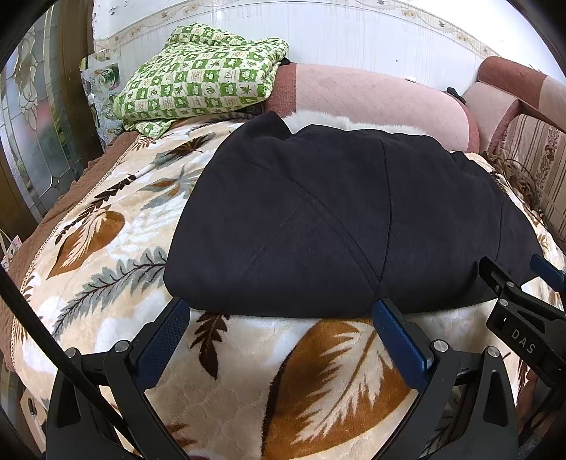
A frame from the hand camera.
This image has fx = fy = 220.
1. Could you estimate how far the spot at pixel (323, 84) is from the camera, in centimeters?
50.9 centimeters
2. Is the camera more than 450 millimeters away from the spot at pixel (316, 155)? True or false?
false
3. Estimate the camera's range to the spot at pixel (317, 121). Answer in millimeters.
338 millimeters
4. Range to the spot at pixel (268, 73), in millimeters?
495 millimeters
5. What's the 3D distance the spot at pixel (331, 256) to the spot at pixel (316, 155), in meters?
0.094 meters
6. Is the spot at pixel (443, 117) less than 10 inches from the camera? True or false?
false
